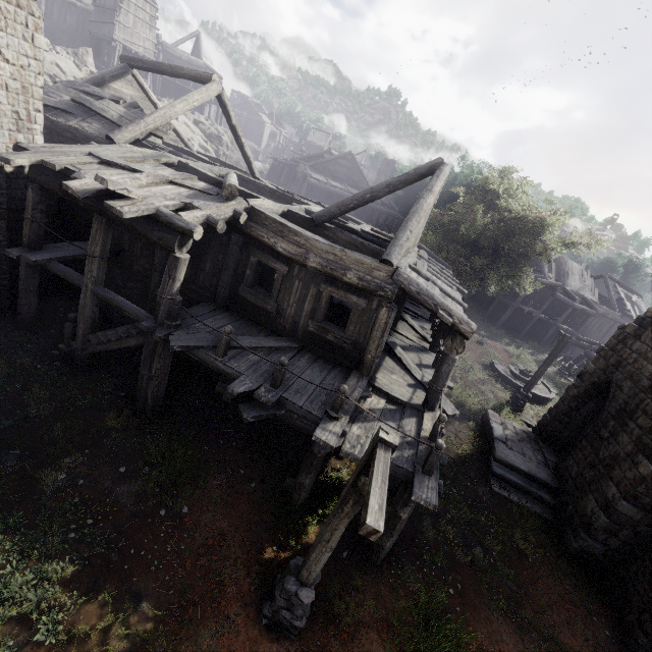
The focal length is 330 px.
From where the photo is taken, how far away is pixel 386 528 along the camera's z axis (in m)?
7.32

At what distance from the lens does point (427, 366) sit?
460 inches

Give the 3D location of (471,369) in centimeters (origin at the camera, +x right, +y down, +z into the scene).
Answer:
(909, 271, 2041)

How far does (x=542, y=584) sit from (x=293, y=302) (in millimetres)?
10742

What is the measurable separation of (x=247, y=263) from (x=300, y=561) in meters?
7.35

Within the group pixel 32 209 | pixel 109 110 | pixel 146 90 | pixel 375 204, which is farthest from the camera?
pixel 375 204

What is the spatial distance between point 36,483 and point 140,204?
6081mm

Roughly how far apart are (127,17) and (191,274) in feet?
103

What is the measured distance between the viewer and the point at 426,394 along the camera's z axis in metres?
9.05

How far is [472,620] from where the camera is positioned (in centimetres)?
743

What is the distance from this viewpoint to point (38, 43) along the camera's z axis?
830 centimetres

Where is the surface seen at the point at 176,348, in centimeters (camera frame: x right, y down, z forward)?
(-344, 53, 752)

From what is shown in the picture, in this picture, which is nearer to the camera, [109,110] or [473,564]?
[473,564]

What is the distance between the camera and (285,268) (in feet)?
29.7

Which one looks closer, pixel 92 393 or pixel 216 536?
pixel 216 536

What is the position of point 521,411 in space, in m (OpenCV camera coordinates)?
(10.43, 4.55, 17.42)

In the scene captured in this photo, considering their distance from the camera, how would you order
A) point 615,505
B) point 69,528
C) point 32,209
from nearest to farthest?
point 69,528 < point 32,209 < point 615,505

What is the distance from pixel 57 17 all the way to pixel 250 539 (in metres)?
47.9

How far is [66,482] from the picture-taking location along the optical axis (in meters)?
6.82

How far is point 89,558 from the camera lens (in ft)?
19.4

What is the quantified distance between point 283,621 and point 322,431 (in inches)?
132

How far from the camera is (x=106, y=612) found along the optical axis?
214 inches

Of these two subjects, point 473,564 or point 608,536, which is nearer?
point 473,564
